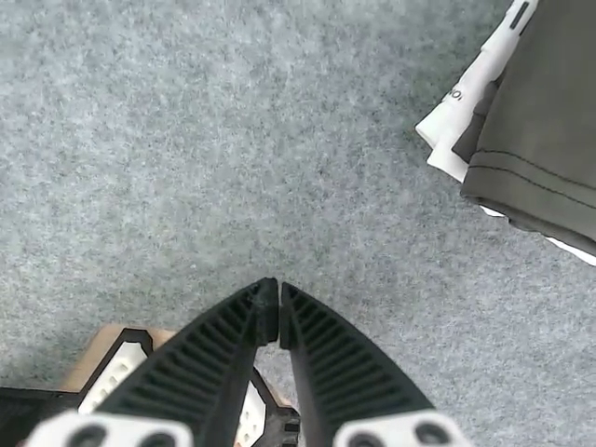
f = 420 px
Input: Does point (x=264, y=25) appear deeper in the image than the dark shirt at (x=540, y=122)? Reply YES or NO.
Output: YES
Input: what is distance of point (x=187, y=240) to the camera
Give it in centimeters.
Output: about 22.8 cm
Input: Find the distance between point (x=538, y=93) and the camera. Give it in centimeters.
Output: about 16.4 cm
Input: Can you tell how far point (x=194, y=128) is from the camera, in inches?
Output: about 8.2 in
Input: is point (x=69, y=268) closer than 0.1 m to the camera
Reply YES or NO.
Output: NO
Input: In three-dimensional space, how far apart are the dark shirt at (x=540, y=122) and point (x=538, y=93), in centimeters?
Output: about 1.1 cm
